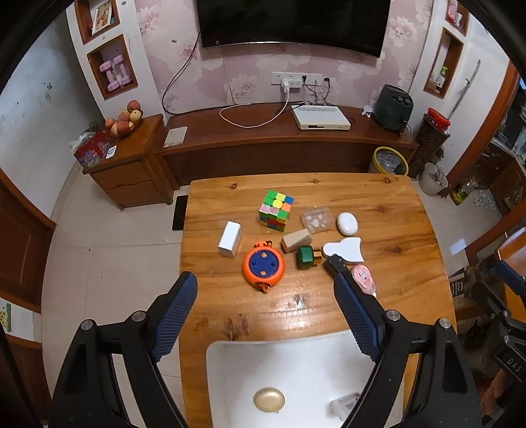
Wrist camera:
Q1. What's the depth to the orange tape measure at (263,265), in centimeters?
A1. 35.1cm.

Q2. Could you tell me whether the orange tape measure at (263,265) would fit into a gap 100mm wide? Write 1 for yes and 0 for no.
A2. 1

